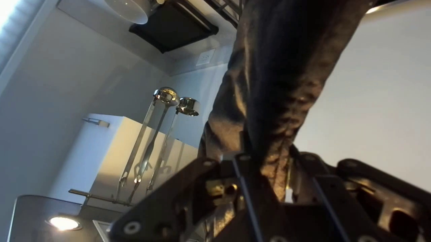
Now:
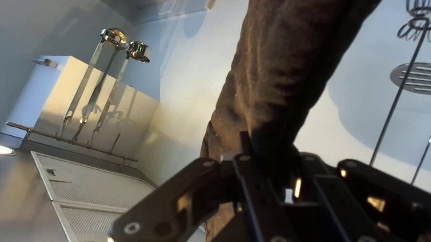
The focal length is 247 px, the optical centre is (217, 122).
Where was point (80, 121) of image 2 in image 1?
[134, 181]
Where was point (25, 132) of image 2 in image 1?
[84, 198]
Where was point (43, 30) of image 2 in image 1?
[91, 90]
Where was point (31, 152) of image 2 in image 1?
[93, 221]
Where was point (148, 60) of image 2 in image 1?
[196, 114]
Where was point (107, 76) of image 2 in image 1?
[159, 132]
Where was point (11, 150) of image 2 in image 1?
[77, 223]
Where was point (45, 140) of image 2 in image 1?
[103, 204]
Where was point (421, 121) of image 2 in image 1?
out of view
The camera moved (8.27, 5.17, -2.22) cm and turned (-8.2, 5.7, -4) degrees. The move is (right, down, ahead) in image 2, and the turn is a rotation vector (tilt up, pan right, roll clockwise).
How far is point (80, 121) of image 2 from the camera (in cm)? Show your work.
Match in image 1: (134, 181)
Lens distortion: small
With the camera's turn undone = (134, 181) rotated by (8.2, -5.7, 4) degrees = (105, 139)
Shift in x = 105 - 80 = 25 px
Pixels from centre = 105 - 217 = -112 px
Depth = (focal length * move right - pixels from centre * move ahead) / shift = (247 * 8.27 - (-112) * (-2.22)) / 25 = (2042.69 - 248.64) / 25 = 1794.05 / 25 = 71.8 cm
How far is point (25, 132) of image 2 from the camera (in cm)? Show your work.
Match in image 1: (84, 198)
Lens distortion: small
With the camera's turn undone = (84, 198) rotated by (8.2, -5.7, 4) degrees = (51, 154)
Shift in x = 51 - 25 = 26 px
Pixels from centre = 51 - 217 = -166 px
Depth = (focal length * move right - pixels from centre * move ahead) / shift = (247 * 8.27 - (-166) * (-2.22)) / 26 = (2042.69 - 368.52) / 26 = 1674.17 / 26 = 64.4 cm
